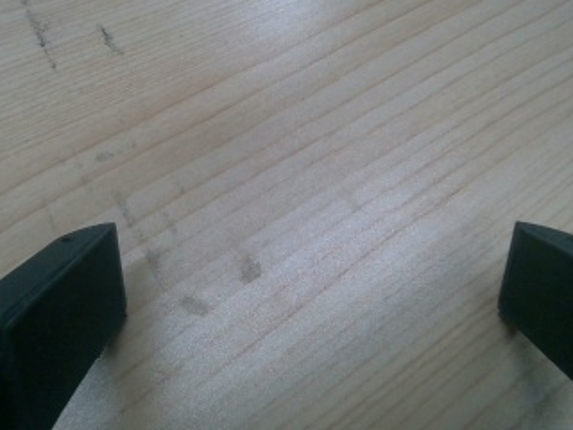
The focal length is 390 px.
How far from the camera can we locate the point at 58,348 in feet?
0.206

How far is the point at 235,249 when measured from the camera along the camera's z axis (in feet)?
0.340

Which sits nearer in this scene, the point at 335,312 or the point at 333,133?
the point at 335,312

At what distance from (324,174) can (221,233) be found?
0.114 feet

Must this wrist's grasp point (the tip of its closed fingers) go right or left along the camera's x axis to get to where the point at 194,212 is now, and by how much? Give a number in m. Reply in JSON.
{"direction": "left", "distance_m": 0.031}

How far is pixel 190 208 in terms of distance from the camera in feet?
0.355

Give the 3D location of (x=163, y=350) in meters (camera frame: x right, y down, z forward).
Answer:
(-0.030, 0.032, 0.092)

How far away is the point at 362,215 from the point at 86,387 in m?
0.081

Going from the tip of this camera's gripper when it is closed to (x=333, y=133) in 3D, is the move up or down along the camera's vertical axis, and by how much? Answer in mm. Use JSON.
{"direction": "up", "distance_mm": 33}

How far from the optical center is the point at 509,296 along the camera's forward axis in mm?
91

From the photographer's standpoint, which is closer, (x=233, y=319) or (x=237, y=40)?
(x=233, y=319)

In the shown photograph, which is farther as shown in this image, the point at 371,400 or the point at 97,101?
the point at 97,101

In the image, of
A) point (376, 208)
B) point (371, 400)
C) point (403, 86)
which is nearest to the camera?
point (371, 400)

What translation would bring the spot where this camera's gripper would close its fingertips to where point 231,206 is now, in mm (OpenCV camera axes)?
(-20, -10, -5)

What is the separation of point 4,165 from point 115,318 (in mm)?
67

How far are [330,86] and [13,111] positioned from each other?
0.103 metres

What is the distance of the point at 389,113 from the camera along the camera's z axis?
0.125 m

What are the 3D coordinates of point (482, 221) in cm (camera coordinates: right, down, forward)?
(5.4, 0.2, 10.9)

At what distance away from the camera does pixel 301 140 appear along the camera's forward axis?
0.119 meters

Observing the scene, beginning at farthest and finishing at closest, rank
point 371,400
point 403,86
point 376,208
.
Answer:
point 403,86 > point 376,208 > point 371,400

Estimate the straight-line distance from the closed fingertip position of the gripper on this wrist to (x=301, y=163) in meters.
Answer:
0.023

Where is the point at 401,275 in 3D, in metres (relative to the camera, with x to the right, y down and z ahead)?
(0.030, 0.016, 0.102)

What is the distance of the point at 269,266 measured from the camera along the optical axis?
0.102m

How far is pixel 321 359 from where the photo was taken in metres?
0.092

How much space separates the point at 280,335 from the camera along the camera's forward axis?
0.309 ft

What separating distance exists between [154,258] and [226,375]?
1.39 inches

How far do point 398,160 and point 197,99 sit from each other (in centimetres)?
6.6
